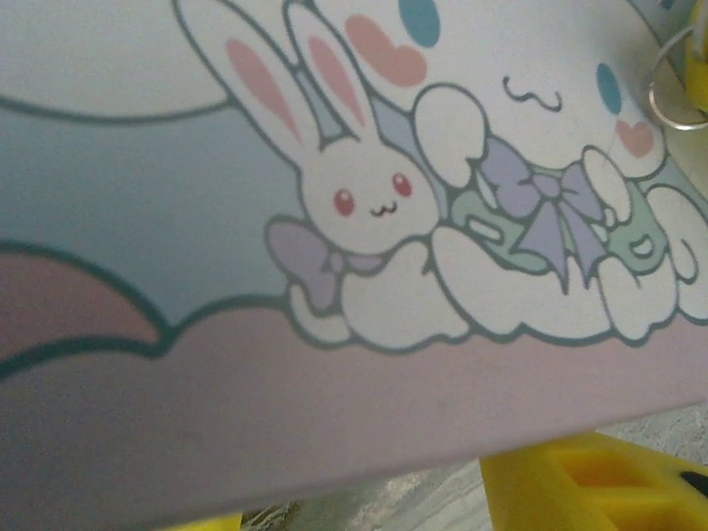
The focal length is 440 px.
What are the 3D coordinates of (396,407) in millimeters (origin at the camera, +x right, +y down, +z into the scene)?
(6, 20, 61)

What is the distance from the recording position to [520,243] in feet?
0.24

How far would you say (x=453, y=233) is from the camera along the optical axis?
70 millimetres

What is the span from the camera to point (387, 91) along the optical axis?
0.227 ft

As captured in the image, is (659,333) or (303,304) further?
(659,333)

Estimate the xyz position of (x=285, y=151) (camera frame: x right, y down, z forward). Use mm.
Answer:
(-9, -16, 61)

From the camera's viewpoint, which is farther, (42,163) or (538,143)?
(538,143)

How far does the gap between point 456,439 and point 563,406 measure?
21mm

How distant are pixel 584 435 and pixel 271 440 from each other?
0.05 m

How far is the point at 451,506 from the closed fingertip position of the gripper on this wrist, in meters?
0.05

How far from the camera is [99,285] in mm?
50

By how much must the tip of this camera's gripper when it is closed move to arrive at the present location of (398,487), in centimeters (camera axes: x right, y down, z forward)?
(1.1, 2.5, 2.2)

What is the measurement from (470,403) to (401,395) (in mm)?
12

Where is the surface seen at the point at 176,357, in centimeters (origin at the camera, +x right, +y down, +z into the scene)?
(-2.1, 1.1, 5.2)

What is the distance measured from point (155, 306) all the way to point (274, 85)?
3.4 cm

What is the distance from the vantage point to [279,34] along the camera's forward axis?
0.206 ft

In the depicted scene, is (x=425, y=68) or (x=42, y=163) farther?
(x=425, y=68)

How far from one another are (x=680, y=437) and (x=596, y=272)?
153 millimetres

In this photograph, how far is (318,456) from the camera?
0.184ft

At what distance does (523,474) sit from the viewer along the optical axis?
67 millimetres

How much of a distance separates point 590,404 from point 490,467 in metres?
0.02

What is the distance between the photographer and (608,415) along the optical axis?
0.08 m

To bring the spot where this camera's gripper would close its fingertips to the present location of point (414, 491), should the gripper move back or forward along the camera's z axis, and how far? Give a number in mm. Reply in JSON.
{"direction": "forward", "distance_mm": 24}

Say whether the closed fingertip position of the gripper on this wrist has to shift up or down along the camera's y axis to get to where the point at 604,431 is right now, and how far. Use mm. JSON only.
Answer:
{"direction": "down", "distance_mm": 27}

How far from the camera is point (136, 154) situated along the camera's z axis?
5.3 cm
